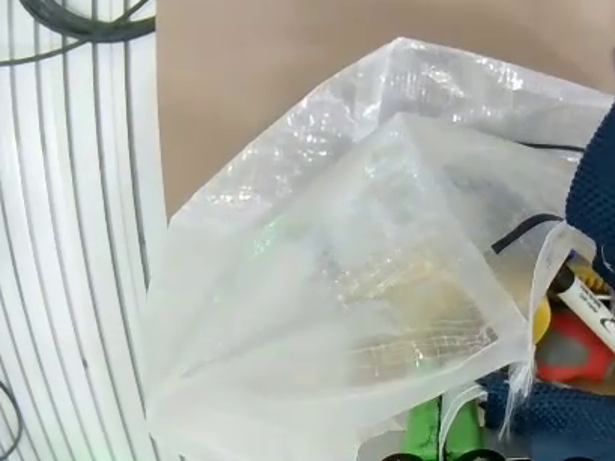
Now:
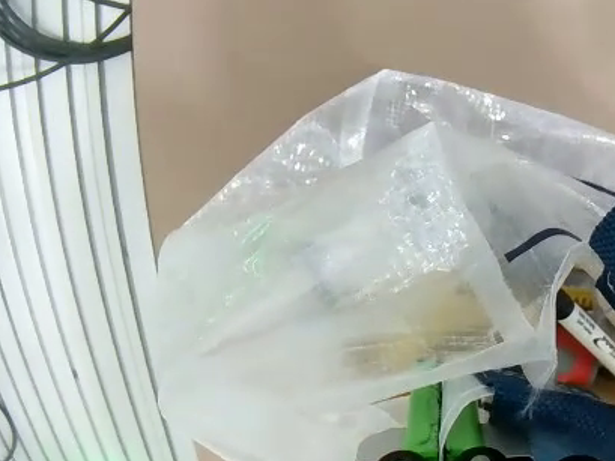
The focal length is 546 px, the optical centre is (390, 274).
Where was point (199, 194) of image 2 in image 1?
[213, 162]
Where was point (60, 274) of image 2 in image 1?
[76, 258]
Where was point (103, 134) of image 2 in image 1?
[125, 116]
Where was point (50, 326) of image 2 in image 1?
[62, 313]
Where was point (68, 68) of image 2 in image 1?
[94, 45]
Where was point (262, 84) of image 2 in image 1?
[283, 50]
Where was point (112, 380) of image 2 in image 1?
[121, 372]
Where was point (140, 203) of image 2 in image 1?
[159, 188]
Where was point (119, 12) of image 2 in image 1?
out of view
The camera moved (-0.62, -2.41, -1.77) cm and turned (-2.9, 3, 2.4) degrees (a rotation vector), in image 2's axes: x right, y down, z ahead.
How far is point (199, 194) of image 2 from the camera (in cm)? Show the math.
In image 1: (213, 162)
Lens distortion: too large to triangulate
Depth ≈ 28.0 cm
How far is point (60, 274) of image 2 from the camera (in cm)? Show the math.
In image 1: (76, 258)
Lens distortion: too large to triangulate
Depth ≈ 46.8 cm
